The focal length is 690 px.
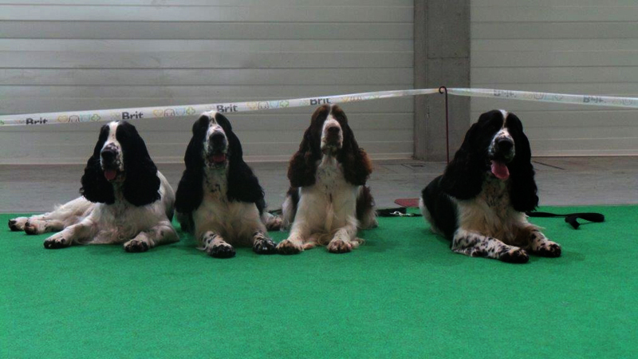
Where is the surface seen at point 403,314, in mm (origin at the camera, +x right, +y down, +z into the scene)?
(407, 647, 3281)

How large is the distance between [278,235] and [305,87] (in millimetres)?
6676

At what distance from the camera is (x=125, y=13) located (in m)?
11.5

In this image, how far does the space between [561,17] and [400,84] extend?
3047 millimetres

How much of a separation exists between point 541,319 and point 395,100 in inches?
364

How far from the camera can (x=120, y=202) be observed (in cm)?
517

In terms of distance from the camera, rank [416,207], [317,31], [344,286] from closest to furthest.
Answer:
1. [344,286]
2. [416,207]
3. [317,31]

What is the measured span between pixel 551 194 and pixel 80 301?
5.82 meters

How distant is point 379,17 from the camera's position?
11.9m

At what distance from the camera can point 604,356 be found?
8.82 ft

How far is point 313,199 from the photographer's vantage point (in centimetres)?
518

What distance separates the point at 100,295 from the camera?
370 cm

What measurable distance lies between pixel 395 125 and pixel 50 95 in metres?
5.97

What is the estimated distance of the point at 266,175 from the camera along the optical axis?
9922 mm

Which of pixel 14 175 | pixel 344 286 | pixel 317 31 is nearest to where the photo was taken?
pixel 344 286

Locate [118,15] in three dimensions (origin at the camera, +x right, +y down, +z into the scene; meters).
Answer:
(-3.37, -2.75, 11.52)

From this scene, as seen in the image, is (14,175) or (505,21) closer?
(14,175)

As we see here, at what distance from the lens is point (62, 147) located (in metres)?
11.7

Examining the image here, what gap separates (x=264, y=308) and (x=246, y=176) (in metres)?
1.78

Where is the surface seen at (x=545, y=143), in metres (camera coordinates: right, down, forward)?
(4.06, -0.64, 12.27)

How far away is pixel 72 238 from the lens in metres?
5.14

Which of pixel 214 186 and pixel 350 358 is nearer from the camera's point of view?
pixel 350 358

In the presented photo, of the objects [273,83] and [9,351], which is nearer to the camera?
[9,351]
